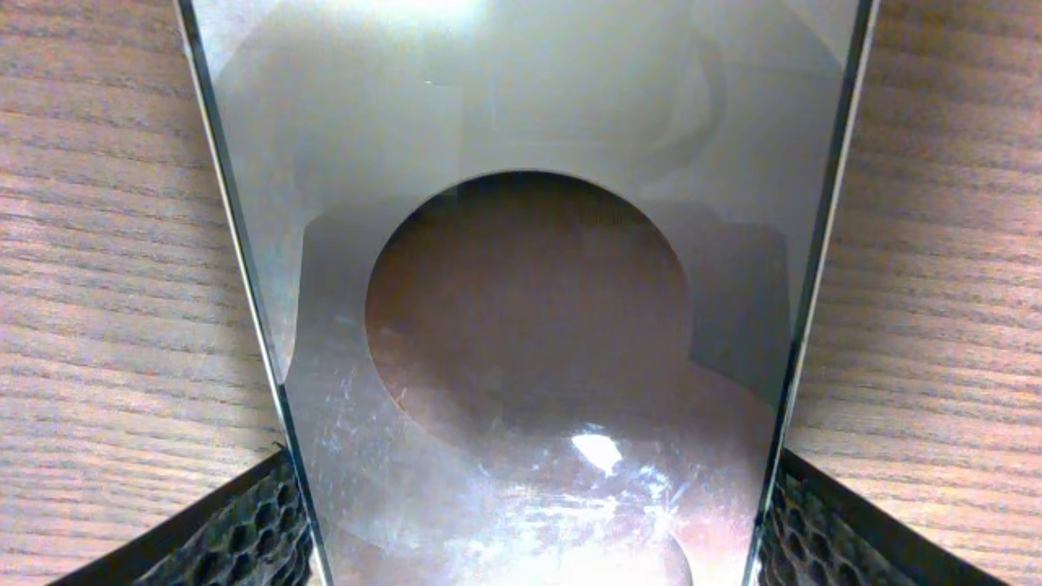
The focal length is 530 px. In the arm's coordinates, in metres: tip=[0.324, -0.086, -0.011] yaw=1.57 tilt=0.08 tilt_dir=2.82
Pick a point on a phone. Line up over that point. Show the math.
Phone: pixel (538, 326)
Spot straight below the gripper: (519, 480)
Offset right in the picture ≈ 0.003 m
Offset up in the picture ≈ 0.033 m
Picture right, in the arm's axes = (cos(yaw), sin(yaw)) = (cos(1.57), sin(1.57)) = (0.001, 1.000)
Picture up, in the arm's axes = (-sin(yaw), cos(yaw)) = (-1.000, 0.001)
Move = offset right × picture right + offset up × picture up = 0.003 × (0.001, 1.000) + 0.033 × (-1.000, 0.001) = (-0.033, 0.003) m
New position = tip + move = (0.324, -0.086) + (-0.033, 0.003) = (0.291, -0.083) m
Distance to move = √((-0.033)² + 0.003²) = 0.033 m
Already lined up (within 0.02 m)? 0.033 ≥ 0.02, so no
